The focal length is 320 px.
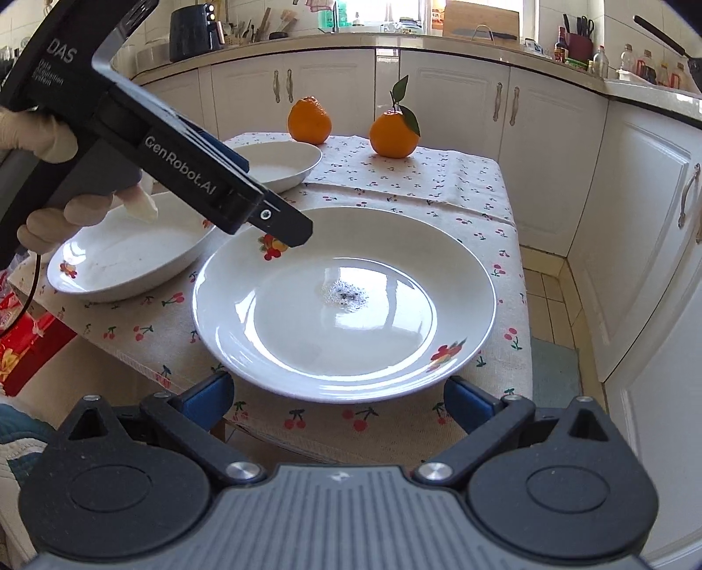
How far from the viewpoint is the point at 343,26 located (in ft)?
3.98

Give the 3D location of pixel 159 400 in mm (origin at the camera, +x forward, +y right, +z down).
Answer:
(81, -52, 29)

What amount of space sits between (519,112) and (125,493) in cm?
125.1

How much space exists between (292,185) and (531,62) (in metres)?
0.98

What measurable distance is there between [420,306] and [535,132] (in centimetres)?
109.0

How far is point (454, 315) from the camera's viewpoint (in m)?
0.19

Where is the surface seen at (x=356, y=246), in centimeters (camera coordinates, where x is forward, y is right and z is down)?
(25.8, 1.3, -4.3)

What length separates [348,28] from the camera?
1239mm

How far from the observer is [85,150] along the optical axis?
10.9cm

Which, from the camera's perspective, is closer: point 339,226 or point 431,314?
point 431,314

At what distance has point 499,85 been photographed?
829mm

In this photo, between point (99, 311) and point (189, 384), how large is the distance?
12.4cm

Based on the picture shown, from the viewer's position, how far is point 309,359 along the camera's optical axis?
18.1 cm

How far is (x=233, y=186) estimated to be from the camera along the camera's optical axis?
0.11m

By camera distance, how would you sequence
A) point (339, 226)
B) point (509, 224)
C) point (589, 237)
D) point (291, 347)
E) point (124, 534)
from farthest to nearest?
1. point (589, 237)
2. point (509, 224)
3. point (339, 226)
4. point (291, 347)
5. point (124, 534)

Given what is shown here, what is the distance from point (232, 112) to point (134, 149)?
1.46 metres

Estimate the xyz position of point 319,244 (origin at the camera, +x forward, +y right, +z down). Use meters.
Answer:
(0.259, -0.016, -0.045)

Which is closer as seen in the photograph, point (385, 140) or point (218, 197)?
point (218, 197)

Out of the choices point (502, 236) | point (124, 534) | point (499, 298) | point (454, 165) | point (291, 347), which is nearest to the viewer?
point (124, 534)

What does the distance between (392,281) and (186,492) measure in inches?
8.05

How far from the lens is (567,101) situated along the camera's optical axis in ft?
2.45

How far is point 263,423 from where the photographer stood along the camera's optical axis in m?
0.15
